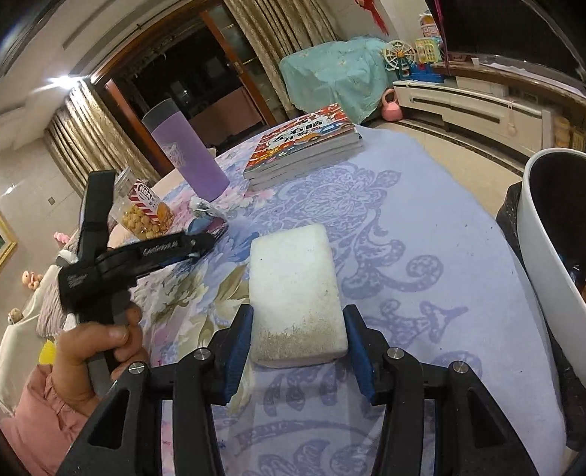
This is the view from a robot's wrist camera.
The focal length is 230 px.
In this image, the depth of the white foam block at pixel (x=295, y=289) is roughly 4.5 in.
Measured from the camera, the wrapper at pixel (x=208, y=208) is 10.3 in away.
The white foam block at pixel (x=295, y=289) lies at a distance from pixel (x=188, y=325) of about 4.8 in.
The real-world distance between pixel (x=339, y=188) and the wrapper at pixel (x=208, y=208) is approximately 6.0 in.
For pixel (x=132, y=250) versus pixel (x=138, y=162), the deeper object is pixel (x=138, y=162).
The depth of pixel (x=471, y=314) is 3.2 in.
